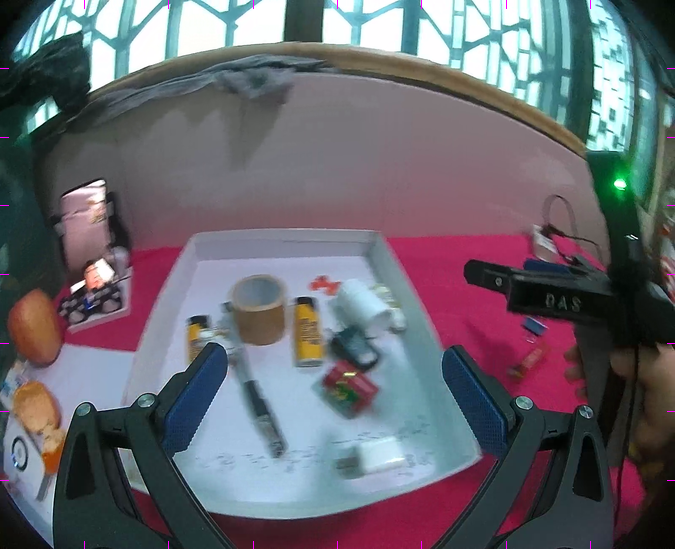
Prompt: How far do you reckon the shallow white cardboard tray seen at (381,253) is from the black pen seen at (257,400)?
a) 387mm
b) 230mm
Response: b

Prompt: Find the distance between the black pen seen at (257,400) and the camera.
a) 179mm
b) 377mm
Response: a

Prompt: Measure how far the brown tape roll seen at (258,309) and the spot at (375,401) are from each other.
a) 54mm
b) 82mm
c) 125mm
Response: c

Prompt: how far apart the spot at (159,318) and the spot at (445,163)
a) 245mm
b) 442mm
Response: b

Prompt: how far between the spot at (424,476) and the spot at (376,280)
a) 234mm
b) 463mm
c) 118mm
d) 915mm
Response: a

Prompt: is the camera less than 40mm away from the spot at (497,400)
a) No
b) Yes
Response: a

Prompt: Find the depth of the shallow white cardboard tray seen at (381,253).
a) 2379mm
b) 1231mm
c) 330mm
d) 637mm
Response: c

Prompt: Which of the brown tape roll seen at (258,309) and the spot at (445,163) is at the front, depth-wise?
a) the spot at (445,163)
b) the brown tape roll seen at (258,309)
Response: b

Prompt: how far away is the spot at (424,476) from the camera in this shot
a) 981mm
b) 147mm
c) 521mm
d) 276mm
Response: b

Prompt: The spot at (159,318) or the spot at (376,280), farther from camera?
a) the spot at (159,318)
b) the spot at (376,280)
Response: b

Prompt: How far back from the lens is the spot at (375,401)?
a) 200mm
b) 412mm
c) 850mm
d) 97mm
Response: a

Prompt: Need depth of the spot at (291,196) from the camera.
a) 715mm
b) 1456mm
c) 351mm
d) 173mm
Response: c

